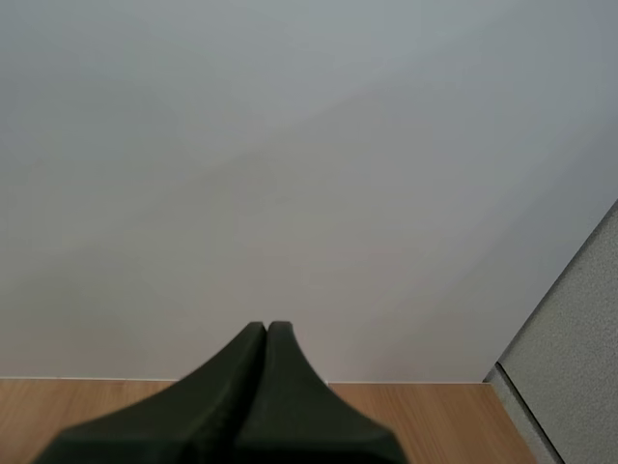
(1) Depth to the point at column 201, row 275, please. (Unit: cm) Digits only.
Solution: 40.0
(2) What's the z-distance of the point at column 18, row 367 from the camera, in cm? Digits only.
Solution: 45.9
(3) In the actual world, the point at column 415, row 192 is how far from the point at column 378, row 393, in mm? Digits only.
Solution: 322
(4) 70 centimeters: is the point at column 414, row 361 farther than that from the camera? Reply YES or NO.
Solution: NO
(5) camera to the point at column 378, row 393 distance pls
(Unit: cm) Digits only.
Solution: 53.9
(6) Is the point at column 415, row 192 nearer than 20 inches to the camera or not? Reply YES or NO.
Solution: YES
